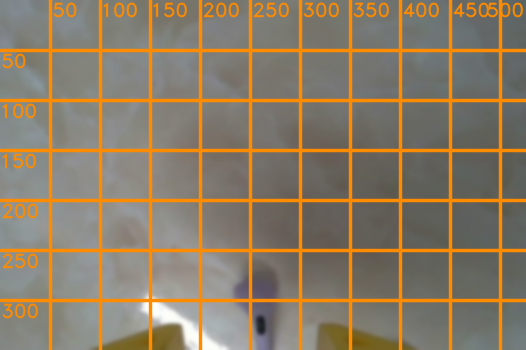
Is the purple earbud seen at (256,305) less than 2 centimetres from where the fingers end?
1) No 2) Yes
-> 1) No
